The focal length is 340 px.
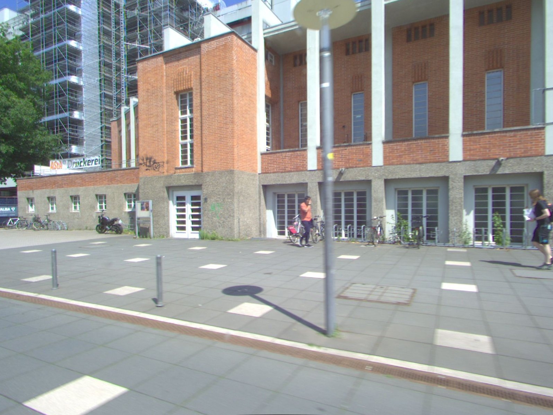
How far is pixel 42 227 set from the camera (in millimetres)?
25030

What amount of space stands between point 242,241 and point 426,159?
8378mm

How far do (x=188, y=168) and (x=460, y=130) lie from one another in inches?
467

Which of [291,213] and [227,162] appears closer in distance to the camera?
[227,162]

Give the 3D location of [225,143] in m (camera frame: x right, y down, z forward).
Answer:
(-2.31, -2.81, 15.47)

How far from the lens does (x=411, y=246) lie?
1278 cm

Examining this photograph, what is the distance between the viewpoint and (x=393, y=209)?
14521mm

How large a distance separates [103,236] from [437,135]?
58.7 feet

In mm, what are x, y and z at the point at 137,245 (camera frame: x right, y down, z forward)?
(-5813, 1539, 14189)

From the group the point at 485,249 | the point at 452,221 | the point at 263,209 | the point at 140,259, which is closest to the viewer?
the point at 140,259

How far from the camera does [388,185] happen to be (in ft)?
48.0

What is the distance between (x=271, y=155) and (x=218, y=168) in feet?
8.99

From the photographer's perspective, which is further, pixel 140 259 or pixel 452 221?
pixel 452 221

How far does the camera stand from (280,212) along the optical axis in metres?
18.8

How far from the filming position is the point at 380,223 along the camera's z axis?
12378mm

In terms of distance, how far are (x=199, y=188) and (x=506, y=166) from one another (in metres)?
12.8

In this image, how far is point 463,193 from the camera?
12902 mm

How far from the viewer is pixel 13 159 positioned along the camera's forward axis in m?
32.9

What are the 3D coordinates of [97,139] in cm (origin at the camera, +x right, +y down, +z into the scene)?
(-2520, -922, 4818)

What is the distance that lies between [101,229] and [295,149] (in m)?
12.8

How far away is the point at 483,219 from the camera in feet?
43.7

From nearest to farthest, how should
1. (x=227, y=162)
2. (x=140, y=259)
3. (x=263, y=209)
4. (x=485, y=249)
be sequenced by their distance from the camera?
(x=140, y=259) < (x=485, y=249) < (x=227, y=162) < (x=263, y=209)

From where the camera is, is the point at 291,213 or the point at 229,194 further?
the point at 291,213
